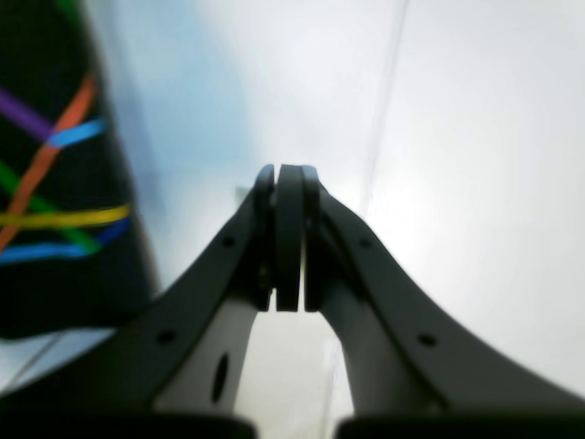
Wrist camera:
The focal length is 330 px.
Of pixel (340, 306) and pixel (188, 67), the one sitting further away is pixel (188, 67).
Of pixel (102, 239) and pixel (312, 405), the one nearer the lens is pixel (102, 239).
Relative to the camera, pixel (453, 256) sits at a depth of 196 millimeters.
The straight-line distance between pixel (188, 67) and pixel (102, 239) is 100 millimeters.
